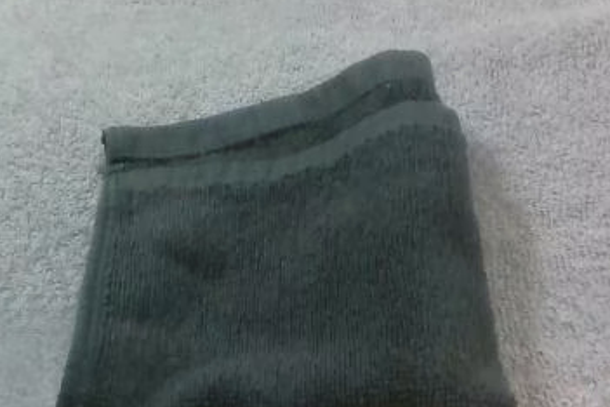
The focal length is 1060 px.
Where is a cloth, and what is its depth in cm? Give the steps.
Position in the image: (285, 294)
Edge pixels: (77, 324), (478, 247)
Span in pixels = √((478 - 77)² + (324 - 247)²) = 408 px
True span ≈ 13.9 cm
Depth = focal length · true span / span in pixels = 1060 · 13.9 / 408 = 36.1 cm
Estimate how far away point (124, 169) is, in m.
0.414
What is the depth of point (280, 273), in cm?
36.1
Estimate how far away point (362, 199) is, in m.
0.365
